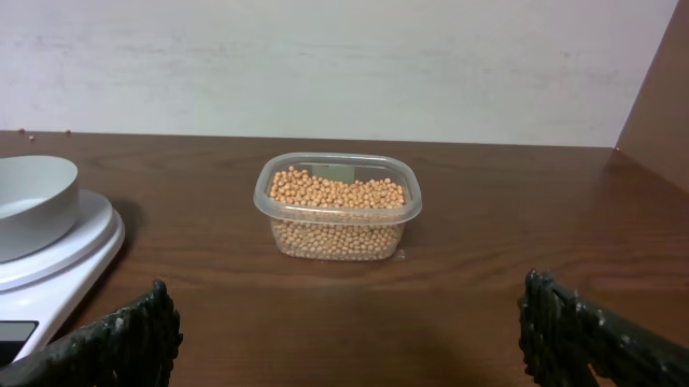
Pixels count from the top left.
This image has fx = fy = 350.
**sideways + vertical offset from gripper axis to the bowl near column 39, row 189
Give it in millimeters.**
To line the gripper up with the bowl near column 39, row 189 in its own frame, it should move 297 millimeters to the left and 68 millimeters down.

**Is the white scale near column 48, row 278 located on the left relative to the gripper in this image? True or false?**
True.

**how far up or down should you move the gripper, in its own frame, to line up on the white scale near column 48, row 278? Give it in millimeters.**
For the arm to point straight at the white scale near column 48, row 278, its up/down shift in the gripper's frame is 113 millimeters down.

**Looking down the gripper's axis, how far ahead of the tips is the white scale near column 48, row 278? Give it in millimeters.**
Moving straight along its axis, the tool tip reaches the level of the white scale near column 48, row 278 after 156 millimeters.

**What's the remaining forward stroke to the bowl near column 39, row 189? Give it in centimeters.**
The along-axis distance from the fingertips to the bowl near column 39, row 189 works out to 23.5 centimeters.

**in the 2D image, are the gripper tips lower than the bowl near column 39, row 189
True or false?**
True.

